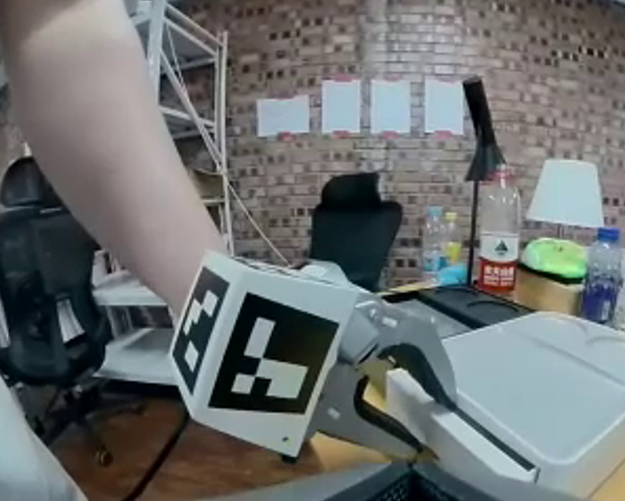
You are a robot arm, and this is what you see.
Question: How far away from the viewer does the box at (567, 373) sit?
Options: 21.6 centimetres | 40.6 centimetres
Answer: 21.6 centimetres

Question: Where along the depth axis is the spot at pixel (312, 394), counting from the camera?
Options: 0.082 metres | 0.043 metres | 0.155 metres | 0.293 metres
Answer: 0.155 metres

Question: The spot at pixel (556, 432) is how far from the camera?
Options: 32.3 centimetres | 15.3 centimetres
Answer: 15.3 centimetres

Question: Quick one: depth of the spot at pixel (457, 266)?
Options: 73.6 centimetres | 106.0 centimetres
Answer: 73.6 centimetres

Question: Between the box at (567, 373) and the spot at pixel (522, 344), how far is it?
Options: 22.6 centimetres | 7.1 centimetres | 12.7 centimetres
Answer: 7.1 centimetres

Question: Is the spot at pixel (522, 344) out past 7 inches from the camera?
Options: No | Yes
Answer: Yes

